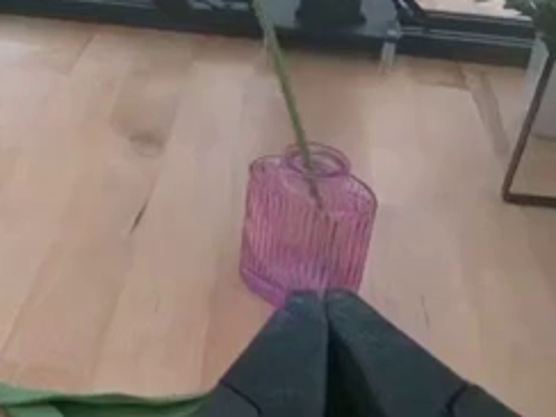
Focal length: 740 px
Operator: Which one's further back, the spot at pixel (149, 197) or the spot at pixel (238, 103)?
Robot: The spot at pixel (238, 103)
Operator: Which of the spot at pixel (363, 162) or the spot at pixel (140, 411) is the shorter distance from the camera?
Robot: The spot at pixel (140, 411)
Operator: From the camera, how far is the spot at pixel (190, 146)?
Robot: 50.5 cm
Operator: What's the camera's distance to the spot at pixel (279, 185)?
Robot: 36.1 cm
